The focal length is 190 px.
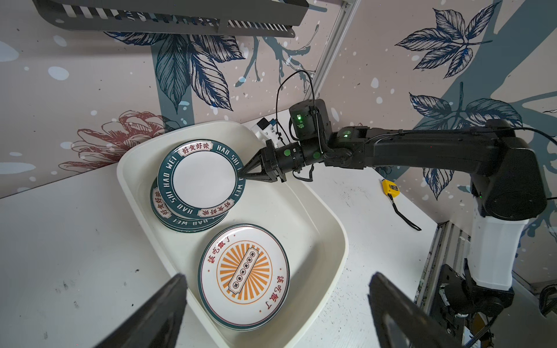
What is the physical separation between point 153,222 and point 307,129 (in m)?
0.36

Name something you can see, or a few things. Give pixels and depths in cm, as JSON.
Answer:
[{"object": "green-rimmed round white plate", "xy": [204, 177], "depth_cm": 46.1}]

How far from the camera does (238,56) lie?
0.56 m

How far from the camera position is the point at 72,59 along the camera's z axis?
13.12 inches

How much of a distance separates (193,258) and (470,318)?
677 millimetres

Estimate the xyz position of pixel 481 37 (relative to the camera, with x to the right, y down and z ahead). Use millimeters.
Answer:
(532, -323, 508)

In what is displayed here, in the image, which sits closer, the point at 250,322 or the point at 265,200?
the point at 250,322

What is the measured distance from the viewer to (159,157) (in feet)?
1.53

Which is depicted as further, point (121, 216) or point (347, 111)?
point (347, 111)

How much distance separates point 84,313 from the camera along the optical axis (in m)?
0.31

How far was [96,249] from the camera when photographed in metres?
0.36

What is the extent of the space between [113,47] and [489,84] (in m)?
0.89

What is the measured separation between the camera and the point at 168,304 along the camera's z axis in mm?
79

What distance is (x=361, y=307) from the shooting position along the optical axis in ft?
1.44

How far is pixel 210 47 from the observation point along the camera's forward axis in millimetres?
489

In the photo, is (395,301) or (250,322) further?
(250,322)

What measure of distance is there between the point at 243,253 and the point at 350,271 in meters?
0.27

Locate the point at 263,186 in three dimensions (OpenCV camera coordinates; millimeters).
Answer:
(-40, 45, 559)
